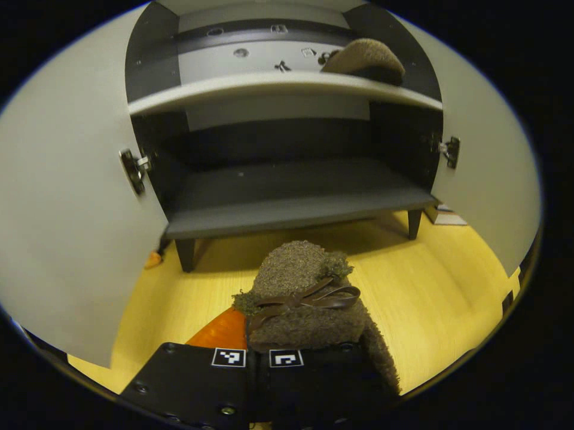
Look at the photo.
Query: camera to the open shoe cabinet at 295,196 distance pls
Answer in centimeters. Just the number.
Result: 27.8
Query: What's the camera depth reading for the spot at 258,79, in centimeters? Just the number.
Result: 14.7
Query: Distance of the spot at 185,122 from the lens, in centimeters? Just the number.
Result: 35.4
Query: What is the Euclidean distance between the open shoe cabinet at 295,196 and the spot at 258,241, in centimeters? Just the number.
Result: 14.3
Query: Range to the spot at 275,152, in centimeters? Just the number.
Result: 44.9
